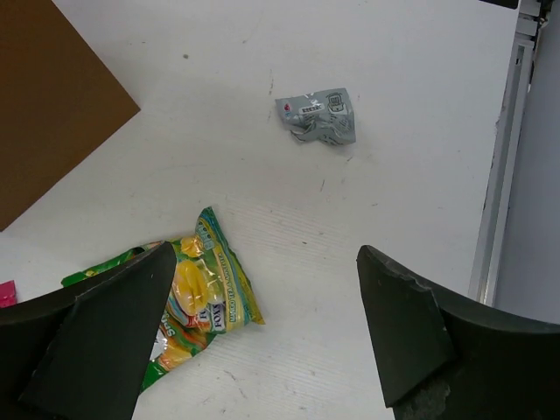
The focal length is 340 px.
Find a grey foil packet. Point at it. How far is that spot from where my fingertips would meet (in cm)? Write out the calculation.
Where the fingertips would meet: pixel (265, 253), depth ≈ 14.9 cm
Grey foil packet: pixel (319, 115), depth ≈ 39.8 cm
Ahead = object depth - fingertip depth = 39.8 - 14.9 = 24.9 cm
Right of the fingertips ≈ 5.2 cm
Down from the fingertips ≈ -13.2 cm
Straight-line distance = sqrt(ahead^2 + right^2 + down^2) = sqrt(24.9^2 + 5.2^2 + (-13.2)^2) = 28.7 cm
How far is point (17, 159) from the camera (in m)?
0.32
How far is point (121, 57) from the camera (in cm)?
41.4
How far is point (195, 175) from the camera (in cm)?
39.4
